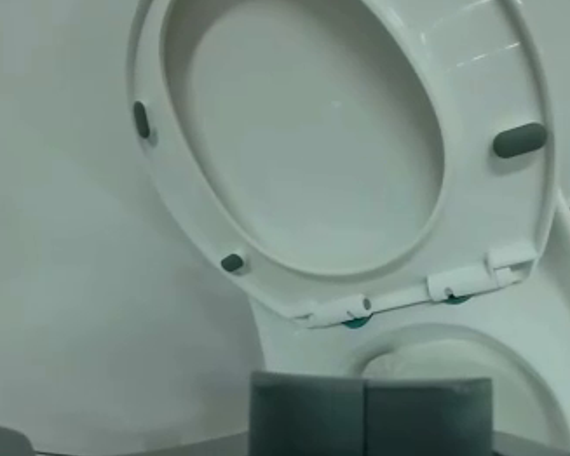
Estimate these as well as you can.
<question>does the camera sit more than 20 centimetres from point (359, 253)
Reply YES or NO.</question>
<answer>YES</answer>
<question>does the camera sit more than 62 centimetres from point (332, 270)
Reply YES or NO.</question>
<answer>NO</answer>
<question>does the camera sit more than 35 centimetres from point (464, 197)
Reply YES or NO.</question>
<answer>NO</answer>
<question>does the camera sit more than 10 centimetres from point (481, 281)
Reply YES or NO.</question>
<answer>YES</answer>
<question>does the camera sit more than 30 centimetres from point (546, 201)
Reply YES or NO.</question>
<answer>NO</answer>
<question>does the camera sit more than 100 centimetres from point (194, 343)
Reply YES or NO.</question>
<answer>NO</answer>
